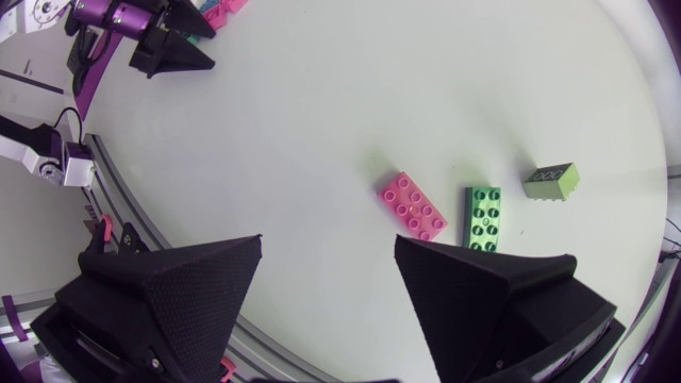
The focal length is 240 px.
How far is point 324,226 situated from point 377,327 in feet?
0.401

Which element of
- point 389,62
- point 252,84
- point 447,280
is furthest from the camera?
point 252,84

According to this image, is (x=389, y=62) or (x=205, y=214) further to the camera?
(x=205, y=214)

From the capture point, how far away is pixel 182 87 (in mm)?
277

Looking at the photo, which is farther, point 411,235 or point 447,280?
point 411,235

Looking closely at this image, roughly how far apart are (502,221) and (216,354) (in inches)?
10.03

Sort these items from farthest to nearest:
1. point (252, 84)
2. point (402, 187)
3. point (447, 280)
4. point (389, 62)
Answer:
point (252, 84), point (389, 62), point (402, 187), point (447, 280)

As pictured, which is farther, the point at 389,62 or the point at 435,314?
the point at 389,62

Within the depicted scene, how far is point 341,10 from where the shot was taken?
0.241 m

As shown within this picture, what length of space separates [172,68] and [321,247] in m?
0.248

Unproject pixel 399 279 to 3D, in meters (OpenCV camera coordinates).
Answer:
(0.066, 0.097, 0.214)

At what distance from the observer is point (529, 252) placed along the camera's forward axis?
189mm

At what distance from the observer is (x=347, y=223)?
227 millimetres

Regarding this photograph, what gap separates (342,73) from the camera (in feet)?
0.775

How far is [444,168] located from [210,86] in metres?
0.288

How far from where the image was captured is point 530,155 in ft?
0.639

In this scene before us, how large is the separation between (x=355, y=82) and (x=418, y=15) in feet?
0.402

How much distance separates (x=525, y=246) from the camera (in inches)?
7.50

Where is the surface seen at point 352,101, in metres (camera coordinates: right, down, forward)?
(0.021, -0.077, 0.232)

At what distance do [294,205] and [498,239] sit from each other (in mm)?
213

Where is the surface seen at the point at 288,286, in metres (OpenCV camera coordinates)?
(-0.045, 0.113, 0.234)

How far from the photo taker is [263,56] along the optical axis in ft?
0.835

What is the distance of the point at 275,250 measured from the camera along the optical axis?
0.238 m
